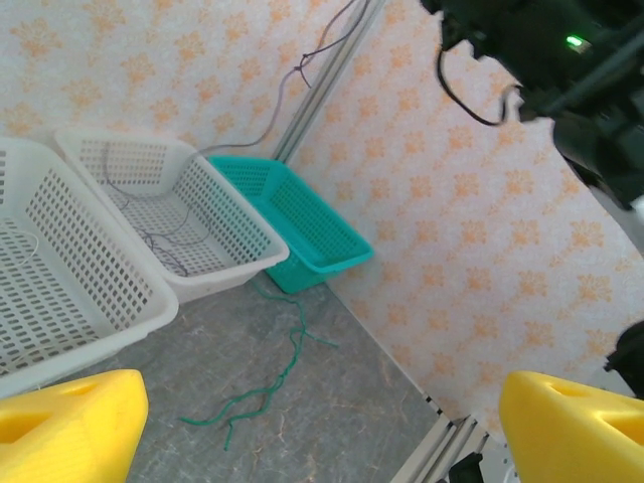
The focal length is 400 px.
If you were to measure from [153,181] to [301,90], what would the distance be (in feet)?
1.307

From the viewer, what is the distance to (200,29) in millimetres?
664

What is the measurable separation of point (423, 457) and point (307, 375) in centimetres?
23.3

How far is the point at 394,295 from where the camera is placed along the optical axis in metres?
0.883

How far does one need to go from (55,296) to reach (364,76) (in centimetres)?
73.4

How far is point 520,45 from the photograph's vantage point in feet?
0.825

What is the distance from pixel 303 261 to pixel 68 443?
0.628 meters

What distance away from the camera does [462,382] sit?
80.8 centimetres

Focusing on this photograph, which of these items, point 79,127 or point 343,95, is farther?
point 343,95

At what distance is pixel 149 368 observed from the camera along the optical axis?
499 mm

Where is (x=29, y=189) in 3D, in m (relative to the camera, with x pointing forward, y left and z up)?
(0.548, 0.402, 0.074)

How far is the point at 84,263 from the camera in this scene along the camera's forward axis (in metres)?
0.515

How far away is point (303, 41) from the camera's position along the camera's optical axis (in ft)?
2.711

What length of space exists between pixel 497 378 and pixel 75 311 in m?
0.735

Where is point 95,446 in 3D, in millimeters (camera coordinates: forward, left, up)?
(75, 43, -39)

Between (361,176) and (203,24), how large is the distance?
443mm

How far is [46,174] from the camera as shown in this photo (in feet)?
1.771

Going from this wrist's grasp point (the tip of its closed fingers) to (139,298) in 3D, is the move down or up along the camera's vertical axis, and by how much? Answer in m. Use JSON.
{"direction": "down", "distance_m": 0.033}

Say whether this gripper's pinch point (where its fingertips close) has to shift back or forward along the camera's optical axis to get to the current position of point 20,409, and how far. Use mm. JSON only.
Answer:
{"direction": "back", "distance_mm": 21}

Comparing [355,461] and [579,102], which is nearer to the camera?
[579,102]

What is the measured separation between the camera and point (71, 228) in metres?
0.524

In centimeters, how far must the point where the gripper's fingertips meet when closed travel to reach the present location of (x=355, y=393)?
62.0

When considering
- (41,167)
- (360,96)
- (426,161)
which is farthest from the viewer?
(360,96)

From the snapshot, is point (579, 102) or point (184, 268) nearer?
point (579, 102)

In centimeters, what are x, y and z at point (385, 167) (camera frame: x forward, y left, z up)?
(87.6, -15.2, 16.6)

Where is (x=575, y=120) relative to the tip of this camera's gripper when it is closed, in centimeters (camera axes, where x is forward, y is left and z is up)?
(16.5, -16.9, 11.5)

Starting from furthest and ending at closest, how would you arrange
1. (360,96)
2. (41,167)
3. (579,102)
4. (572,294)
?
(360,96)
(572,294)
(41,167)
(579,102)
